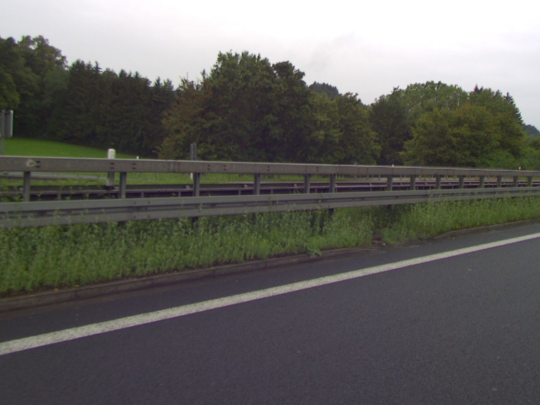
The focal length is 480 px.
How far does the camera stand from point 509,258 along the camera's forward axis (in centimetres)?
841

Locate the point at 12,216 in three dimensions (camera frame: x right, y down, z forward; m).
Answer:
(-3.15, 0.17, 5.80)

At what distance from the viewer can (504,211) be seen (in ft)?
47.2

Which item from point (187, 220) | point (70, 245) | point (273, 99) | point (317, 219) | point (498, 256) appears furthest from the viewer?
point (273, 99)

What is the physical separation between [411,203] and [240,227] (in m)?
5.58

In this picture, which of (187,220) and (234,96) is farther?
(234,96)

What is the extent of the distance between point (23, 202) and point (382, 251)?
6307mm

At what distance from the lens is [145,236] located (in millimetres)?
6713

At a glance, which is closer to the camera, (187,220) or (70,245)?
(70,245)

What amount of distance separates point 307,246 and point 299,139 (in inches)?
1229

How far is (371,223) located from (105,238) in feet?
17.5

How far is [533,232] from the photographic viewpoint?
11.9 m

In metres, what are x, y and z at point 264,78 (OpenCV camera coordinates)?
(-0.45, -9.08, 35.69)

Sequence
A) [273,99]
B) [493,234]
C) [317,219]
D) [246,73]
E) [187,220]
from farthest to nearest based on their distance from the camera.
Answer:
[273,99], [246,73], [493,234], [317,219], [187,220]

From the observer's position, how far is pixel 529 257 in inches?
335

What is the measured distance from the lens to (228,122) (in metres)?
36.3

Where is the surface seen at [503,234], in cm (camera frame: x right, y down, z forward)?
(547, 72, 1135)

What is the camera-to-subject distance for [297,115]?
37.1m

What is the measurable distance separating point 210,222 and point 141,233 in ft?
4.49

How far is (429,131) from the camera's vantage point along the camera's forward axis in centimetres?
5859

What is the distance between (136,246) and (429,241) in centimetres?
657

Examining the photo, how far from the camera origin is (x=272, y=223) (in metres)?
8.62

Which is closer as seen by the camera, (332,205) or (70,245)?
(70,245)
